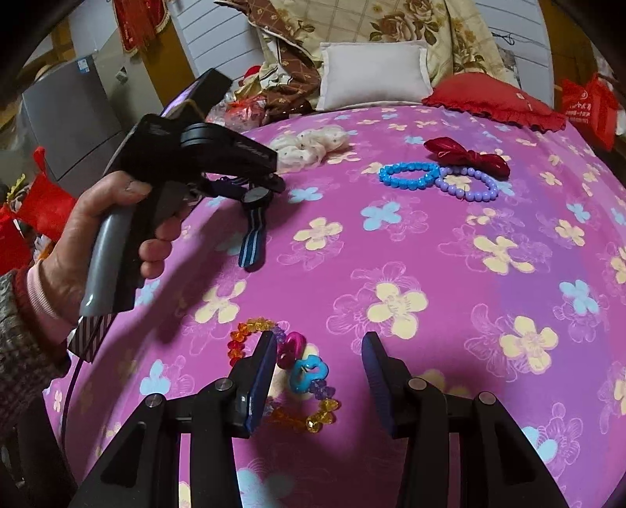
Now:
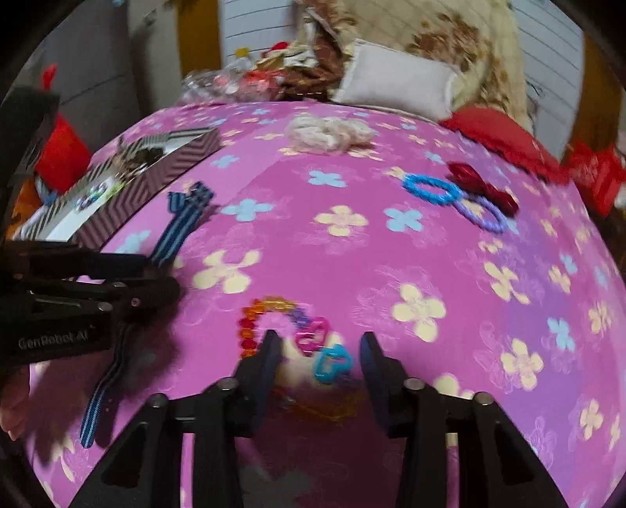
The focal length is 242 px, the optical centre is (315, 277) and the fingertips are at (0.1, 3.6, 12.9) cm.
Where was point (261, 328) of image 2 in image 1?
[246, 348]
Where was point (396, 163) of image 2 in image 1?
[374, 158]
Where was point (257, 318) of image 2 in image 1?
[244, 339]
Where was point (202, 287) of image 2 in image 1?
[202, 322]
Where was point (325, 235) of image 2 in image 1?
[302, 251]
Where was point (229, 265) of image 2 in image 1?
[221, 298]
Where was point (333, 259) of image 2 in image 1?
[310, 273]
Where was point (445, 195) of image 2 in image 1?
[424, 178]
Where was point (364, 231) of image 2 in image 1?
[339, 239]
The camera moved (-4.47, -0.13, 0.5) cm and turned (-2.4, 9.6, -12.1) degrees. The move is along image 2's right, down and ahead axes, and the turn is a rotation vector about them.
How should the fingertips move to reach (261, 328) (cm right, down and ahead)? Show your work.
In image 1: (246, 348)
Lens distortion: small
With the camera's turn undone = (246, 348) rotated by (2.4, -9.6, 12.1) degrees = (187, 320)
Shift in x = 187 - 261 = -74 px
Pixels from centre = 187 - 315 = -128 px
Depth = (focal length × move right - pixels from centre × move ahead) / shift = (242 × (-4.47) - (-128) × 0.5) / (-74) = (-1081.74 - (-64)) / (-74) = -1017.74 / (-74) = 13.8 cm
Right of the camera ≈ -3.2 cm
Down from the camera ≈ 3.0 cm
Offset = (right, down, depth) - fingertips = (-3.2, 3.0, 13.8) - (0.1, 3.6, 12.9) = (-3.3, -0.6, 0.9) cm
Between the fingers? maybe
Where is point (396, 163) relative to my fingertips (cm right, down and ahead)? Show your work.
In image 1: (374, 158)
Lens distortion: significant, but it mostly cancels in the depth
With the camera's turn undone = (374, 158) rotated by (2.4, -9.6, 12.1) degrees = (357, 160)
Shift in x = 357 - 396 = -39 px
Pixels from centre = 357 - 315 = 42 px
Depth = (focal length × move right - pixels from centre × move ahead) / shift = (242 × (-4.47) - 42 × 0.5) / (-39) = (-1081.74 - 21) / (-39) = -1102.74 / (-39) = 28.3 cm
Right of the camera ≈ 10.8 cm
Down from the camera ≈ -15.3 cm
Offset = (right, down, depth) - fingertips = (10.8, -15.3, 28.3) - (0.1, 3.6, 12.9) = (10.7, -18.9, 15.4) cm
Between the fingers? no
